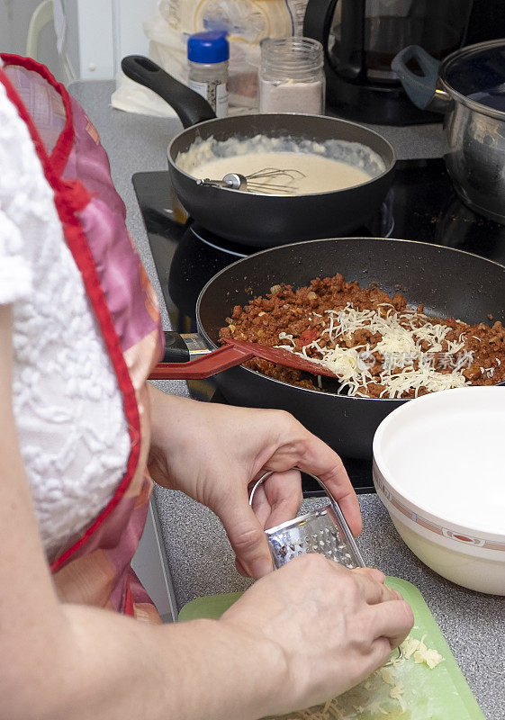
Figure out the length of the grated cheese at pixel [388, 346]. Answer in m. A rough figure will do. 0.2 m
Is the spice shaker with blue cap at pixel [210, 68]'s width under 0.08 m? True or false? true
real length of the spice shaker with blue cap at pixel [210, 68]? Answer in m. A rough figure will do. 0.1 m
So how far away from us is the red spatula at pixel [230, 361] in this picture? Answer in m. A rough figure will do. 1.1 m
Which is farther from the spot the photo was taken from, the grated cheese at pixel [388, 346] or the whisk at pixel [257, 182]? the whisk
